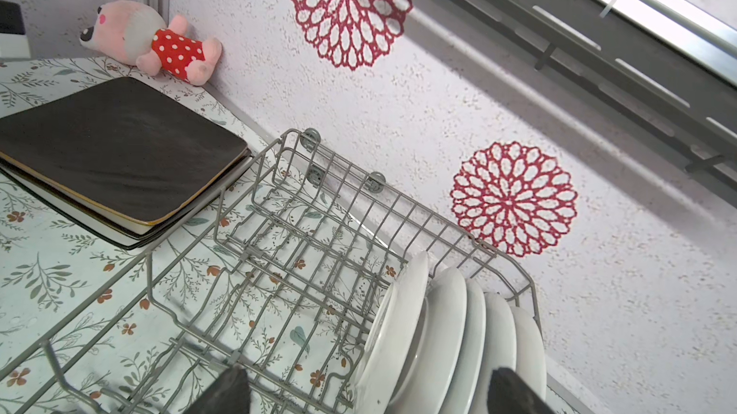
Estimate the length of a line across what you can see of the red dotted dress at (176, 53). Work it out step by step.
Real size ≈ 6.6 cm
Edge pixels: (170, 73), (183, 36)
Size in the image = sqrt((183 - 170)^2 + (73 - 36)^2) = 39 px
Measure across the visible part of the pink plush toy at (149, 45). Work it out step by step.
Real size ≈ 9.8 cm
Edge pixels: (140, 68), (162, 18)
Size in the image = sqrt((162 - 140)^2 + (68 - 18)^2) = 55 px
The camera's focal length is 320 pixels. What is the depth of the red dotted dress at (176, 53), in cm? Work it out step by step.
Depth = focal length * real size / size in the image = 320 * 6.6 / 39 = 54.2 cm
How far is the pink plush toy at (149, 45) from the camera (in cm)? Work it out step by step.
Depth = focal length * real size / size in the image = 320 * 9.8 / 55 = 57.0 cm
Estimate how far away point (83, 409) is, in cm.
26.6
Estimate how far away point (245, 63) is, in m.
0.606
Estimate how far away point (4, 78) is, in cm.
45.0
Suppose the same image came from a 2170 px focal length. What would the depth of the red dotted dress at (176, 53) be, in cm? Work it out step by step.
Depth = focal length * real size / size in the image = 2170 * 6.6 / 39 = 367.2 cm
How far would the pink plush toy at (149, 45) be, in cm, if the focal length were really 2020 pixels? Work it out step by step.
Depth = focal length * real size / size in the image = 2020 * 9.8 / 55 = 359.9 cm
